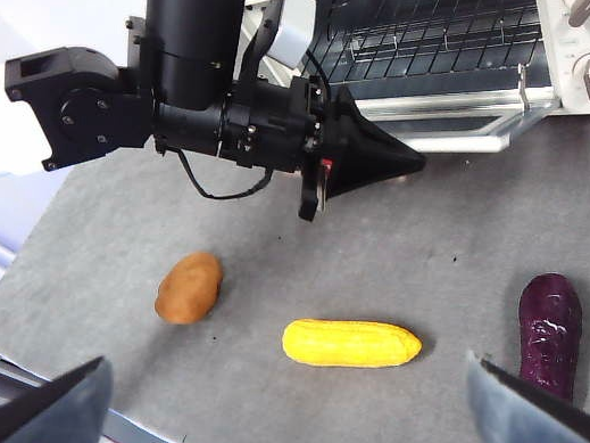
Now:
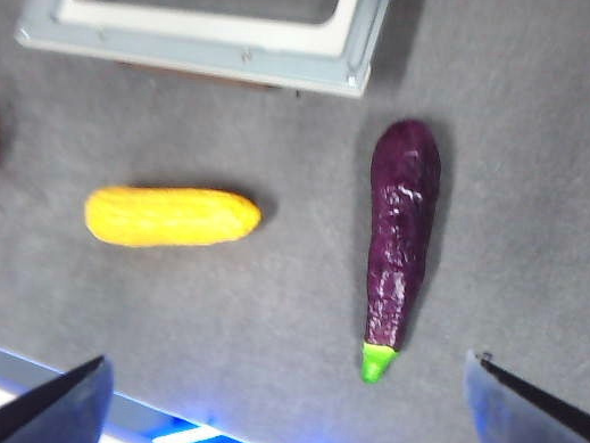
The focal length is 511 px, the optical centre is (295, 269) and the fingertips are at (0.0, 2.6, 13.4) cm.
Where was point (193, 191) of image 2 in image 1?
[369, 323]
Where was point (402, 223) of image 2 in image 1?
[549, 350]
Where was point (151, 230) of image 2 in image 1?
[333, 350]
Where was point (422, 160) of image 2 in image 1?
[564, 301]
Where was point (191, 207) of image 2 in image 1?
[366, 334]
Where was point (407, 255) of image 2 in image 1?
[555, 378]
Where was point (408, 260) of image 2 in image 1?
[556, 382]
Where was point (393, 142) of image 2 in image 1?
[538, 288]
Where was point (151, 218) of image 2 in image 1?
[334, 341]
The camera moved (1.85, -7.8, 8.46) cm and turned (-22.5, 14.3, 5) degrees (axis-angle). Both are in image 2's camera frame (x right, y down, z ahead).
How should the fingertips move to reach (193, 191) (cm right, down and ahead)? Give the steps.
Match in image 1: (369, 323)
Lens distortion: small
With the camera's turn undone = (369, 323) rotated by (22.5, -14.3, -5) degrees = (235, 116)
Disparity in y = 116 - 191 = -75 px
Pixels from centre = 116 - 269 = -153 px
Depth = (focal length * move down - pixels from centre * move ahead) / disparity = (511 * (-7.8) - (-153) * 8.46) / (-75) = (-3985.8 - (-1294.38)) / (-75) = -2691.42 / (-75) = 35.9 cm
Right of the camera = (x - centre x) * depth / focal length = (193 - 295) * 35.9 / 511 = -7.2 cm
Down from the camera = (y - centre y) * depth / focal length = (191 - 269) * 35.9 / 511 = -5.5 cm
Offset = (right, down, depth) - fingertips = (-7.2, -5.5, 35.9) - (0.0, 2.6, 13.4) = (-7.2, -8.1, 22.5) cm
Is that point where the fingertips would close? no
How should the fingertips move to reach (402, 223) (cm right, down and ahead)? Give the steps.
Match in image 1: (549, 350)
Lens distortion: small
With the camera's turn undone = (549, 350) rotated by (22.5, -14.3, -5) degrees = (404, 131)
Disparity in y = 131 - 223 = -92 px
Pixels from centre = 131 - 269 = -138 px
Depth = (focal length * move down - pixels from centre * move ahead) / disparity = (511 * (-7.8) - (-138) * 8.46) / (-92) = (-3985.8 - (-1167.48)) / (-92) = -2818.32 / (-92) = 30.6 cm
Right of the camera = (x - centre x) * depth / focal length = (402 - 295) * 30.6 / 511 = 6.4 cm
Down from the camera = (y - centre y) * depth / focal length = (223 - 269) * 30.6 / 511 = -2.8 cm
Offset = (right, down, depth) - fingertips = (6.4, -2.8, 30.6) - (0.0, 2.6, 13.4) = (6.4, -5.4, 17.2) cm
Is that point where the fingertips would close? no
